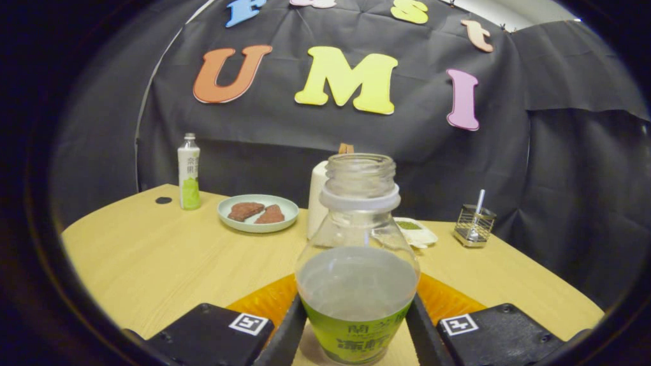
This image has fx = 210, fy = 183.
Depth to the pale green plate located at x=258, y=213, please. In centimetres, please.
~53.1 cm.
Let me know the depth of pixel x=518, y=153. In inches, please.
~25.1 in.
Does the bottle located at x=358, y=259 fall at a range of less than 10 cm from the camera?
Yes.
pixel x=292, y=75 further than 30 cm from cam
Yes.
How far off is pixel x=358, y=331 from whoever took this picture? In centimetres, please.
~8.1 cm.
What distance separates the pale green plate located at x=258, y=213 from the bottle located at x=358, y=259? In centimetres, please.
~48.9 cm.
